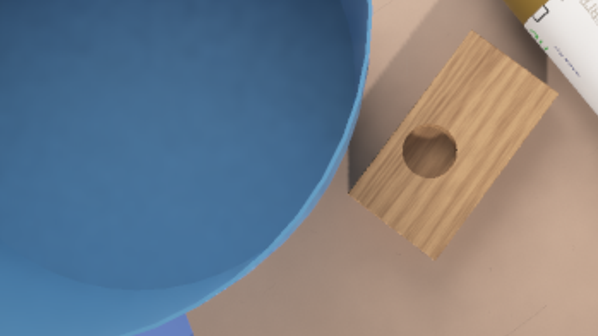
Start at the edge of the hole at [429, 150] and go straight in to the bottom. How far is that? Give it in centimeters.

About 1 centimetre.

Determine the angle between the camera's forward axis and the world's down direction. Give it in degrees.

About 6°.

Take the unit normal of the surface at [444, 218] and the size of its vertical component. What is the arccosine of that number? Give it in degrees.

About 0°.

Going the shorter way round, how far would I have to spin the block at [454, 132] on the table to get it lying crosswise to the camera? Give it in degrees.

About 53°.

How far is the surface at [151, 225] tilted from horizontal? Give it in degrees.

About 0°.

